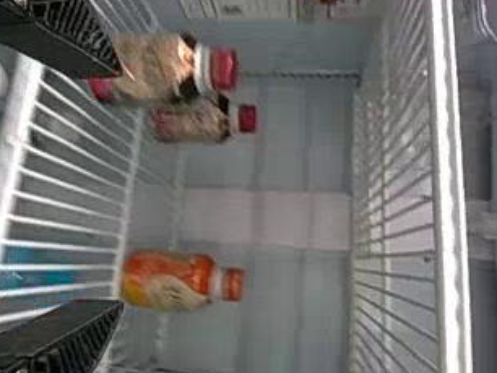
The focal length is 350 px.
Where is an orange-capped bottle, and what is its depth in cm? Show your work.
Position in the image: (172, 281)
Edges: (122, 280), (242, 280)
Size in the image = 242 - 122 = 120 px
Actual size ≈ 13.0 cm
Distance from the camera = focal length · actual size / size in the image = 350 · 13.0 / 120 = 37.9 cm
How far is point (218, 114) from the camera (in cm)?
42.0
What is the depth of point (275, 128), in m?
0.59
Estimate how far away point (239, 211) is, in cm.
54.9
